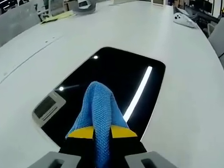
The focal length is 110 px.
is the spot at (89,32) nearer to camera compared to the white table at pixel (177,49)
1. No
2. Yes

1

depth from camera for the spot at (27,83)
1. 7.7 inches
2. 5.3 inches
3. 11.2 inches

1

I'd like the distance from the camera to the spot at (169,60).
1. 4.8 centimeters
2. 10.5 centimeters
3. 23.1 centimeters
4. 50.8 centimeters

3

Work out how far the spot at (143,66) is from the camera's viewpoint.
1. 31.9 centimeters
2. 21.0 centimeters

2

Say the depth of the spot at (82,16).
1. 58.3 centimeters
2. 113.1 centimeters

1

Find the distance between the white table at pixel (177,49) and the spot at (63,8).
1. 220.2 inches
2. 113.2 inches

2

